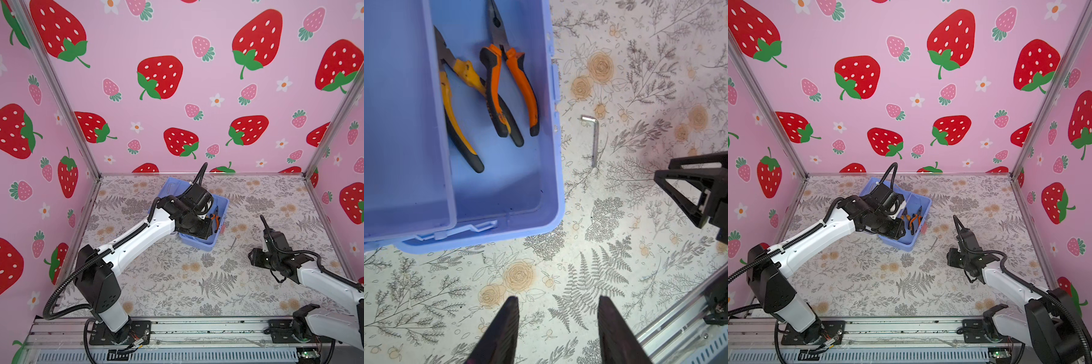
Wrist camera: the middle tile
Taken left-right from the claw, the silver hex key at pixel 595,142 is located 5.4 centimeters to the right.
The forward distance from the fingertips along the gripper's pointing direction to the silver hex key at pixel 595,142 is 22.4 centimeters.
To line up on the silver hex key at pixel 595,142, the camera view shows the gripper should go up.
